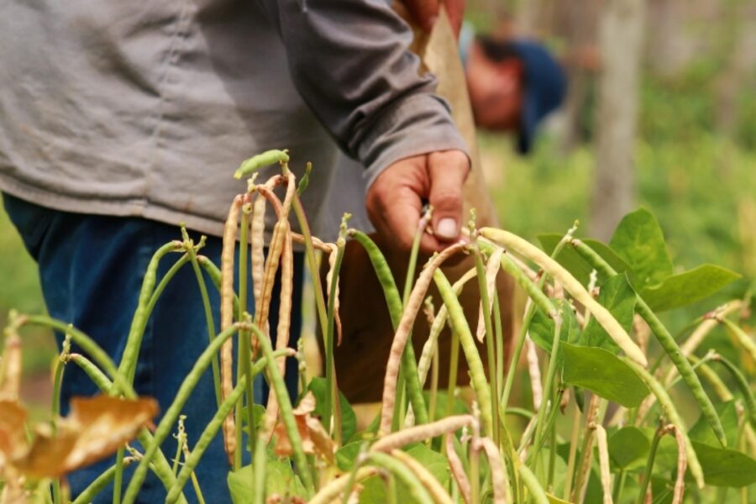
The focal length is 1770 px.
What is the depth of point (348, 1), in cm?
172.8
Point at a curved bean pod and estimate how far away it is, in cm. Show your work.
Pixel: (395, 322)
Endpoints: (366, 234), (427, 421)
Apparent span = √((427 − 366)² + (421 − 234)²) = 197 px
Real span ≈ 15.6 cm
Distance = focal length × real span ÷ apparent span = 1770 × 15.6 ÷ 197 = 140.2 cm
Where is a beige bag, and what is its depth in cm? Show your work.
Pixel: (362, 276)
Endpoints: (372, 401), (443, 11)
Apparent span = √((443 − 372)² + (401 − 11)²) = 396 px
Real span ≈ 44.4 cm
Distance = focal length × real span ÷ apparent span = 1770 × 44.4 ÷ 396 = 198.5 cm
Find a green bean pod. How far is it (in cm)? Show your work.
Pixel: (664, 343)
Endpoints: (579, 240), (727, 443)
Apparent span = √((727 − 579)² + (443 − 240)²) = 251 px
Real span ≈ 20.1 cm
Distance = focal length × real span ÷ apparent span = 1770 × 20.1 ÷ 251 = 141.7 cm
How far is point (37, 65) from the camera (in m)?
1.848
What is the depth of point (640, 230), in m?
1.620
